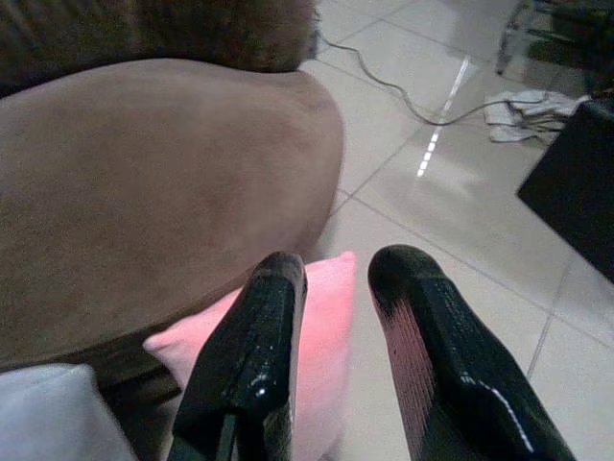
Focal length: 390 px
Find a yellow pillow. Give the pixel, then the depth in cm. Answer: Not in frame.
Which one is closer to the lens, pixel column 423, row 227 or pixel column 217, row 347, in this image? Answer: Pixel column 217, row 347.
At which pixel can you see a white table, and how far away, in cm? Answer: Not in the image.
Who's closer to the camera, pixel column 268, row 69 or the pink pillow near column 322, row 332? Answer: The pink pillow near column 322, row 332.
